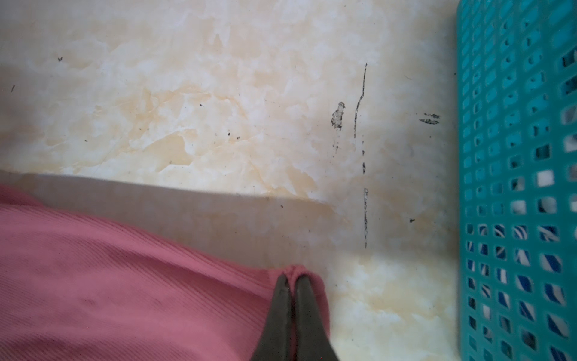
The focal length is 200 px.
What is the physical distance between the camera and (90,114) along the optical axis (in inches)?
7.15

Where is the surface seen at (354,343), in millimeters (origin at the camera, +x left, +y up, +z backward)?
(-46, -108, -142)

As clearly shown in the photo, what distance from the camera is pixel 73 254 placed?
0.461 feet

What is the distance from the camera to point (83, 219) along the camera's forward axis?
146mm

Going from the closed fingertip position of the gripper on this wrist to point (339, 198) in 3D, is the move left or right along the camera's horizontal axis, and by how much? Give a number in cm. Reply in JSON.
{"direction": "right", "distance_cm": 4.0}

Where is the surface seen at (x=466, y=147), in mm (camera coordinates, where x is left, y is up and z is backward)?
(-133, 22, -151)

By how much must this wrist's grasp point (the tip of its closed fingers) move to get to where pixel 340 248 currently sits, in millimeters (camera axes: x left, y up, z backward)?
(-39, 1, -59)

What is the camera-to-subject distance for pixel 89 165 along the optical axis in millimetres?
173

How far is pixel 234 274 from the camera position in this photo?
5.24 inches

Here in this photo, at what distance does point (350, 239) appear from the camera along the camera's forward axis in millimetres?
155

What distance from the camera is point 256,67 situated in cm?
18.6

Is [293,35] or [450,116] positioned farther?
[293,35]

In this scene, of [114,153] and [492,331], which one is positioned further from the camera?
[114,153]

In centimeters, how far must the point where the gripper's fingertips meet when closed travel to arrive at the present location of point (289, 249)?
6.0

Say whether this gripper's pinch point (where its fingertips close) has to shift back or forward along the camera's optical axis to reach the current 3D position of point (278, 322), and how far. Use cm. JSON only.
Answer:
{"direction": "back", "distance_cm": 2.6}

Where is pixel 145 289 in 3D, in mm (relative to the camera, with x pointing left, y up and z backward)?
(94, -68, -132)

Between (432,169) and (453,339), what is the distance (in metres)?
0.113

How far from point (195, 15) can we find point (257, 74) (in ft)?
0.290

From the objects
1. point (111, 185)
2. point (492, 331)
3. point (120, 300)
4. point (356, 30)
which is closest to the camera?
point (492, 331)

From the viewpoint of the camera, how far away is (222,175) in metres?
0.168

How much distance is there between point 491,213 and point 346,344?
122 mm

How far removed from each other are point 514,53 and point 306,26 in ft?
0.499

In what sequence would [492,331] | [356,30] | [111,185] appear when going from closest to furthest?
1. [492,331]
2. [111,185]
3. [356,30]

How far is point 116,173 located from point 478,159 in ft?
0.908

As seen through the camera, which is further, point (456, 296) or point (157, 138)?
point (157, 138)

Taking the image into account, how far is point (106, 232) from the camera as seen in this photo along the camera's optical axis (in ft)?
0.465
